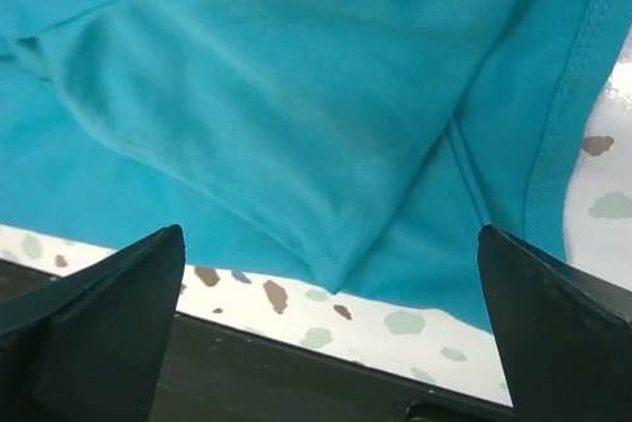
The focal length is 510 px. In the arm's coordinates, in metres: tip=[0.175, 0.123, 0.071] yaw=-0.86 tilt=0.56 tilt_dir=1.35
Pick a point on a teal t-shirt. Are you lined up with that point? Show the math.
Teal t-shirt: at (326, 62)
Going straight down, the gripper lands at: (383, 160)
Offset right in the picture ≈ -0.023 m
Offset up in the picture ≈ 0.037 m
Picture right, in the arm's axes = (cos(yaw), sin(yaw)) = (cos(-0.86), sin(-0.86)) = (0.652, -0.758)
Picture up, in the arm's axes = (-sin(yaw), cos(yaw)) = (0.758, 0.652)
Move = offset right × picture right + offset up × picture up = -0.023 × (0.652, -0.758) + 0.037 × (0.758, 0.652) = (0.013, 0.042) m
Goal = tip + move = (0.175, 0.123) + (0.013, 0.042) = (0.188, 0.165) m
Distance to move = √(0.013² + 0.042²) = 0.044 m
Lined up (within 0.02 m)? 0.044 ≥ 0.02, so no
